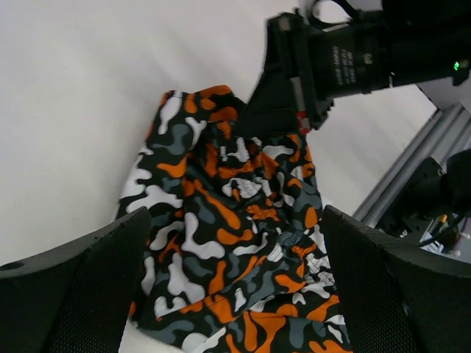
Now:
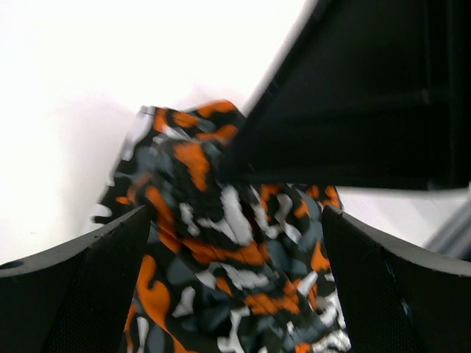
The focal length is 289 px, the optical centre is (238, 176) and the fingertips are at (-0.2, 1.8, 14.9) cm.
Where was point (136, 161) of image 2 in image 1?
[171, 135]
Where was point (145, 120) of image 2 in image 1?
[176, 103]
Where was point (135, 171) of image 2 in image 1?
[171, 143]
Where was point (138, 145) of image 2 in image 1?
[171, 121]
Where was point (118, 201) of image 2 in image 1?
[159, 168]
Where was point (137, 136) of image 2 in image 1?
[171, 116]
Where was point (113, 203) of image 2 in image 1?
[154, 168]
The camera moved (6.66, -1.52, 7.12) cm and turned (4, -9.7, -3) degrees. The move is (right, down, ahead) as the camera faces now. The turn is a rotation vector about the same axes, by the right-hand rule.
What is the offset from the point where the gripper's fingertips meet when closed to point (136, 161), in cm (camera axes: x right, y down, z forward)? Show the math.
Match in image 1: (171, 135)
Lens distortion: small
Without the rotation = (171, 135) rotated by (-4, 9.7, 3) degrees = (223, 154)
Shift in x = 223 - 136 = 87 px
Pixels from centre = 223 - 238 = -15 px
Depth = (focal length * move right - pixels from centre * move ahead) / shift = (289 * 6.66 - (-15) * 7.12) / 87 = (1924.74 - (-106.8)) / 87 = 2031.54 / 87 = 23.4 cm
Right of the camera = (x - centre x) * depth / focal length = (136 - 238) * 23.4 / 289 = -8.3 cm
Down from the camera = (y - centre y) * depth / focal length = (161 - 176) * 23.4 / 289 = -1.2 cm
Offset = (right, down, depth) - fingertips = (-8.3, -1.2, 23.4) - (-0.2, 1.8, 14.9) = (-8.1, -3.0, 8.5) cm
If I closed now, would that point be between the fingertips? no
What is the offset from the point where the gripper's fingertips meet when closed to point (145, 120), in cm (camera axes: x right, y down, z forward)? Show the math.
Match in image 1: (176, 103)
Lens distortion: small
Without the rotation = (176, 103) rotated by (-4, 9.7, 3) degrees = (230, 124)
Shift in x = 230 - 145 = 85 px
Pixels from centre = 230 - 238 = -8 px
Depth = (focal length * move right - pixels from centre * move ahead) / shift = (289 * 6.66 - (-8) * 7.12) / 85 = (1924.74 - (-56.96)) / 85 = 1981.7 / 85 = 23.3 cm
Right of the camera = (x - centre x) * depth / focal length = (145 - 238) * 23.3 / 289 = -7.5 cm
Down from the camera = (y - centre y) * depth / focal length = (120 - 176) * 23.3 / 289 = -4.5 cm
Offset = (right, down, depth) - fingertips = (-7.5, -4.5, 23.3) - (-0.2, 1.8, 14.9) = (-7.3, -6.3, 8.4) cm
If I closed now, would that point be between the fingertips? no
